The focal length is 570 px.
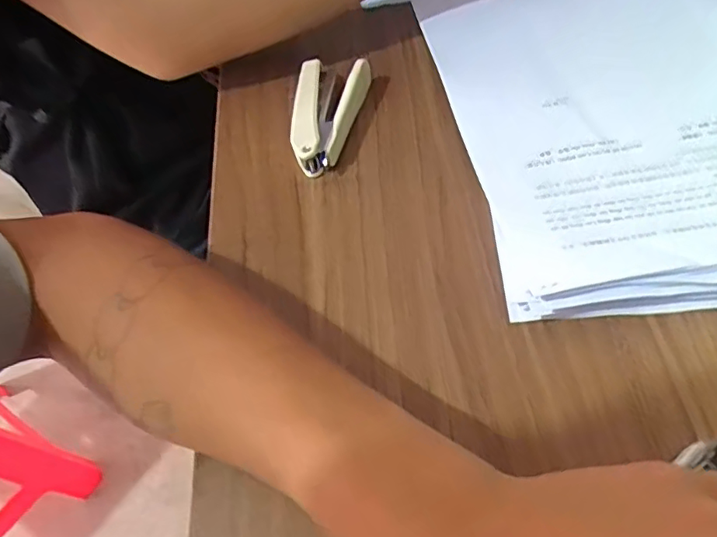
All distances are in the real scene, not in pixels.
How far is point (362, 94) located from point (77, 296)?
226 millimetres

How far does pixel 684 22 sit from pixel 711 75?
0.06 meters

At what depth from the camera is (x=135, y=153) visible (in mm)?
553

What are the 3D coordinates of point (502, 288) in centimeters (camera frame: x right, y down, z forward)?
(7.6, 1.0, 29.7)

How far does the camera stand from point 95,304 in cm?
25.3

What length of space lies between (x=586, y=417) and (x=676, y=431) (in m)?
0.04

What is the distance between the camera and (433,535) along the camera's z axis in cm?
17.5

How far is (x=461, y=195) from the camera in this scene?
0.34 m

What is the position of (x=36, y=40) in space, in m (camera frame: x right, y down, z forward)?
(-0.226, -0.161, 0.414)

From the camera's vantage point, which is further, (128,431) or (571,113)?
(128,431)

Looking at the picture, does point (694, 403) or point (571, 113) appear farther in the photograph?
point (571, 113)

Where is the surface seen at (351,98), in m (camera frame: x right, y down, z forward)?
(-0.004, -0.112, 0.378)

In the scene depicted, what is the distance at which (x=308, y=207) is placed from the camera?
34.6cm

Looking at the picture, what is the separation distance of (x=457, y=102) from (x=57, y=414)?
1.09m

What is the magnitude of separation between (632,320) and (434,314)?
4.00 inches

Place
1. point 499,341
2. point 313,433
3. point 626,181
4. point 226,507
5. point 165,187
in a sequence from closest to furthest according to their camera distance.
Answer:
1. point 313,433
2. point 226,507
3. point 499,341
4. point 626,181
5. point 165,187

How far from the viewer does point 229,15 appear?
1.146ft

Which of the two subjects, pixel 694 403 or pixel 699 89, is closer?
pixel 694 403

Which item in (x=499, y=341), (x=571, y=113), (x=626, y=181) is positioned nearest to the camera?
(x=499, y=341)

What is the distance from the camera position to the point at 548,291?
0.27 metres

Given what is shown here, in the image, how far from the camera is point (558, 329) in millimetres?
287

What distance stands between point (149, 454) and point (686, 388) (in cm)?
102.4

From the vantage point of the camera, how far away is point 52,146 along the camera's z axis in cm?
58.4
